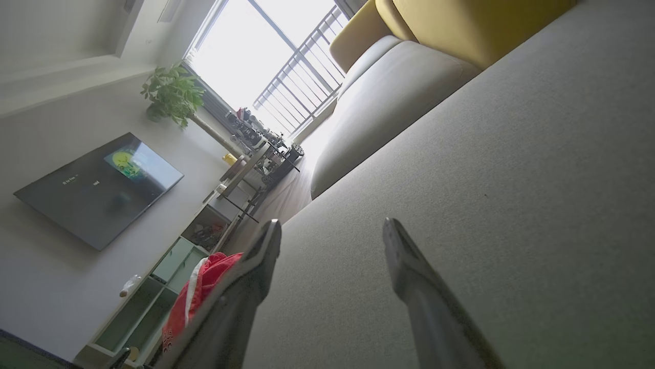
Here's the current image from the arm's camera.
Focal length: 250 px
Prompt: Of the plant at column 172, row 95 and the wall screen at column 97, row 186, which has the smaller depth?
Response: Going with the wall screen.

Prompt: Find the true width of the wall screen at column 97, row 186.
Response: Looks like 0.78 m.

